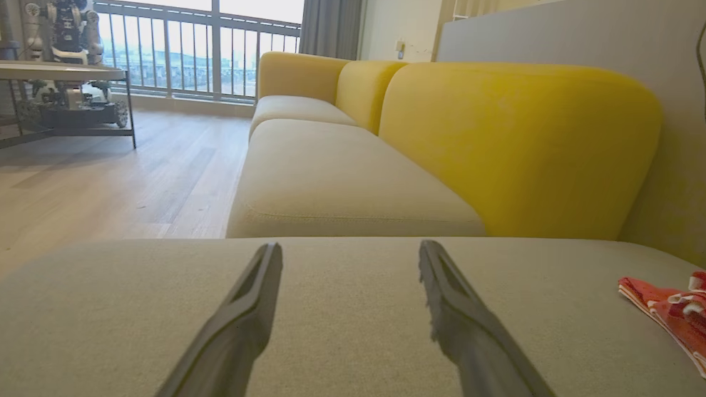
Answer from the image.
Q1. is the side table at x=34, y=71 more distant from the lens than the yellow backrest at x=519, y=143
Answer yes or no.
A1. yes

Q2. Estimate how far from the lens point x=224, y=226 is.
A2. 1.35 m

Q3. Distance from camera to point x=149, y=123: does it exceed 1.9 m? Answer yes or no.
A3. yes

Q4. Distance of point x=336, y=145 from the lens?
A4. 1.21 m

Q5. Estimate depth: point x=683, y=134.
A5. 0.71 m

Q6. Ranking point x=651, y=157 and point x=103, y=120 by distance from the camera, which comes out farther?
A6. point x=103, y=120

